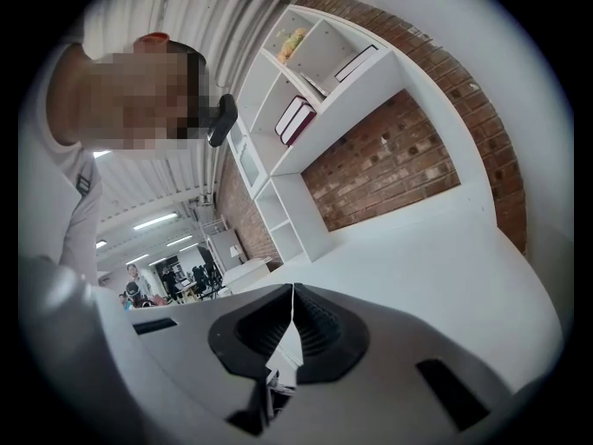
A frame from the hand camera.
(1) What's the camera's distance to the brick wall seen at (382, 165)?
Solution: Around 0.54 m
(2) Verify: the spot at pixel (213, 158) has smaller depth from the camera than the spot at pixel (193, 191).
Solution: Yes
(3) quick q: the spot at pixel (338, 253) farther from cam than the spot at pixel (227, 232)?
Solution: No
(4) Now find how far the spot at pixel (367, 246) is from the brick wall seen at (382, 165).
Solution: Around 0.39 m
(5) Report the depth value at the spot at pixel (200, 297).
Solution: Around 3.33 m
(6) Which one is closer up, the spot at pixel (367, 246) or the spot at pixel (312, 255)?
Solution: The spot at pixel (367, 246)
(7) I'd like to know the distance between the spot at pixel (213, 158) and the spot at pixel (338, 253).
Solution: Around 2.39 m
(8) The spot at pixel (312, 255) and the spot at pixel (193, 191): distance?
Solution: Around 3.66 m
